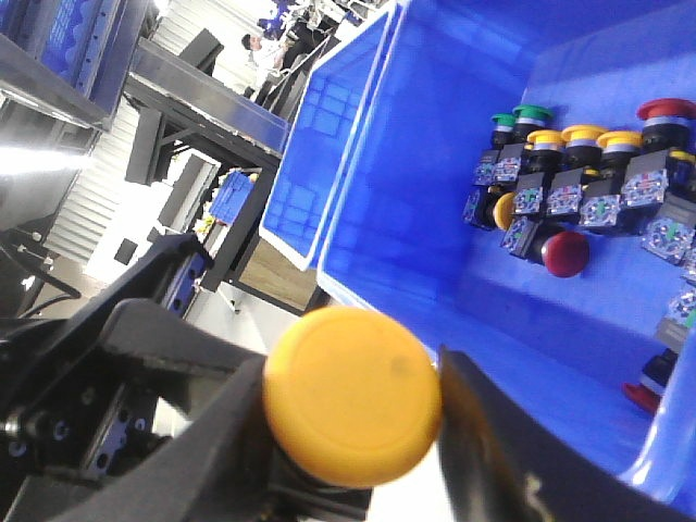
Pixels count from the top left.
**Question:** If the yellow button at (353, 401) is to end up where the dark red domed button at (567, 250) is now, must it go left or right in the camera view?
**Answer:** Right.

**Question:** Of the two sideways gaps around the dark red domed button at (567, 250), is the gap to the left border the larger one?
**Answer:** Yes.

**Question:** If someone wrongly assumed the yellow button at (353, 401) and the dark red domed button at (567, 250) were equally far from the camera, would they overestimate or underestimate how big the dark red domed button at (567, 250) is compared with the yellow button at (353, 401)?
**Answer:** Underestimate.

